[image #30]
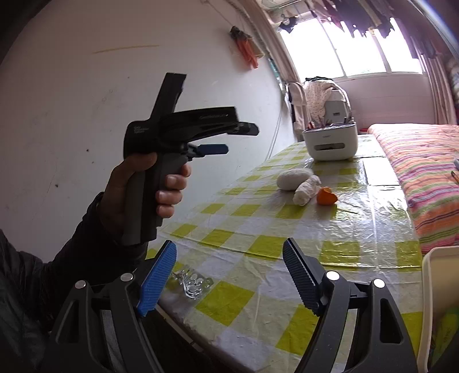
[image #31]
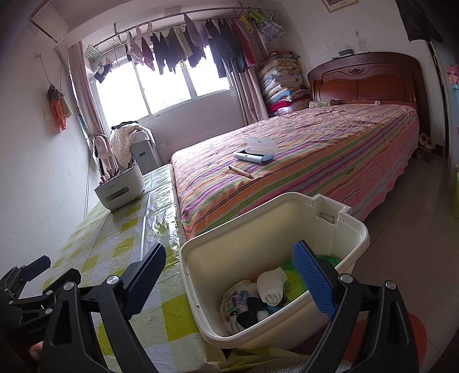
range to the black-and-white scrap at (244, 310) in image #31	207 mm
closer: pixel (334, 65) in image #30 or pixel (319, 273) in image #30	pixel (319, 273) in image #30
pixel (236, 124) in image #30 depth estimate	183 mm
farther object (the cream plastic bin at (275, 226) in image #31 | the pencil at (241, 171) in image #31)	the pencil
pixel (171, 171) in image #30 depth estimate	194 mm
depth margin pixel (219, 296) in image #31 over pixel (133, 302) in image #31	201 mm
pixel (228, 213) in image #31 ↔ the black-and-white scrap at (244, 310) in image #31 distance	203 mm
